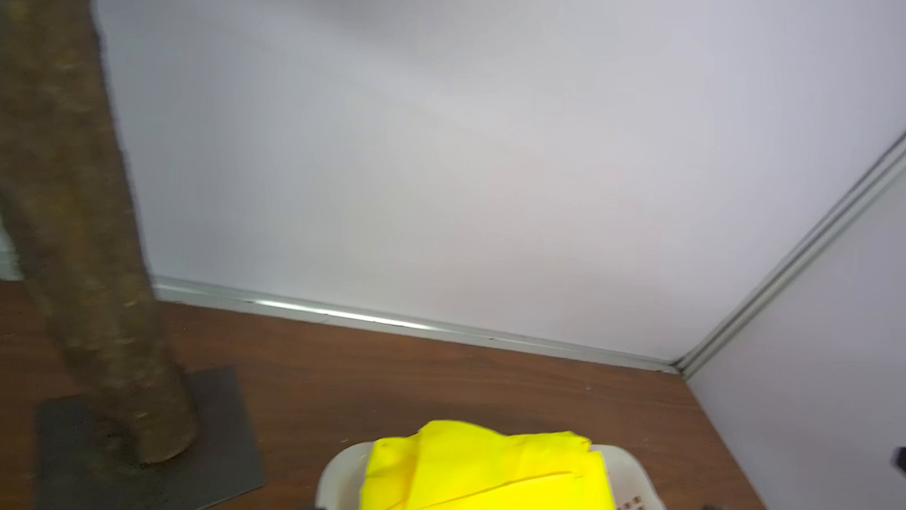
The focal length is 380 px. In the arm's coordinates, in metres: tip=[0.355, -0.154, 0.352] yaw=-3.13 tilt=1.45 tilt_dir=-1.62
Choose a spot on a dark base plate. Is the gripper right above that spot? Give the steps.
Dark base plate: pixel (105, 500)
Where the gripper would land: below the image
Error right in the image ≈ -0.201 m
Error up in the image ≈ 0.111 m
Image right, in the arm's axes = (cos(yaw), sin(yaw)) = (cos(-3.13), sin(-3.13)) = (-1.000, -0.012)
Image up, in the arm's axes = (-sin(yaw), cos(yaw)) = (0.012, -1.000)
Move = error right * image right + error up * image up = -0.201 * (-1.000, -0.012) + 0.111 * (0.012, -1.000) = (0.202, -0.109) m
New position = tip + move = (0.355, -0.154) + (0.202, -0.109) = (0.557, -0.263) m
Length of the move = sqrt(0.202^2 + (-0.109)^2) = 0.230 m
Lined up (within 0.02 m)? 0.230 >= 0.02, so no
